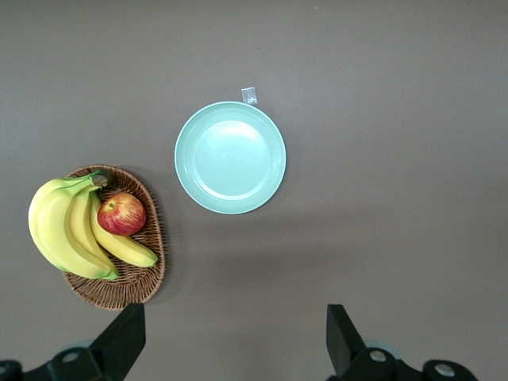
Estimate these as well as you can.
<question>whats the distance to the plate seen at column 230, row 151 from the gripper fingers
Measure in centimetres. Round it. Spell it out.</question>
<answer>forty-two centimetres</answer>
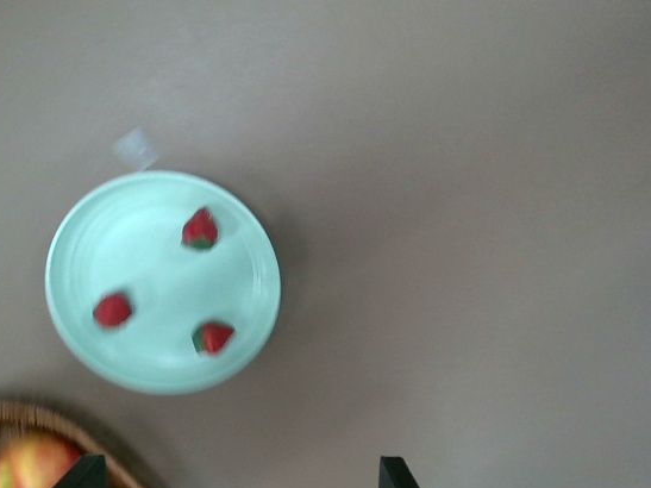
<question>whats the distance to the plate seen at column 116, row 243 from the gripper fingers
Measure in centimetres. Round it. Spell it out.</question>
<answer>twenty-nine centimetres</answer>
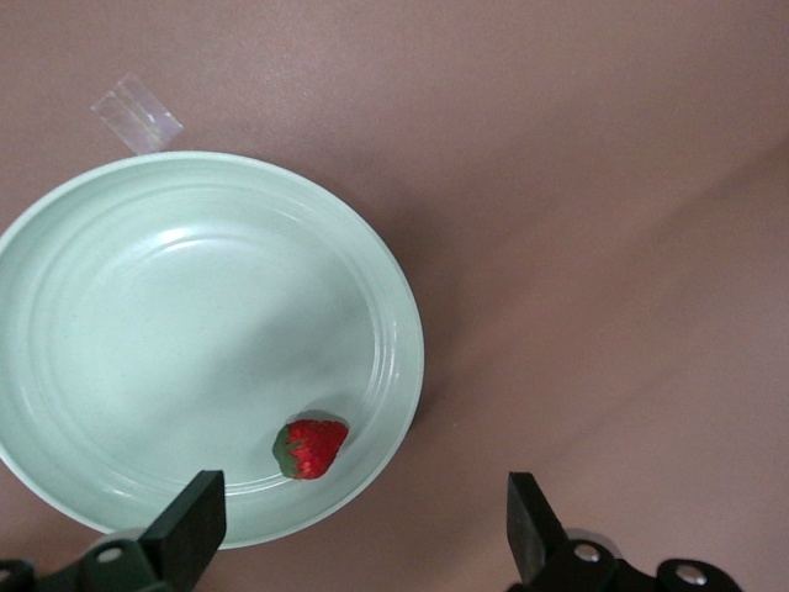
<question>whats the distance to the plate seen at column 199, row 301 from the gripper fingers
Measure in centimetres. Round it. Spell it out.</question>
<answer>twelve centimetres</answer>
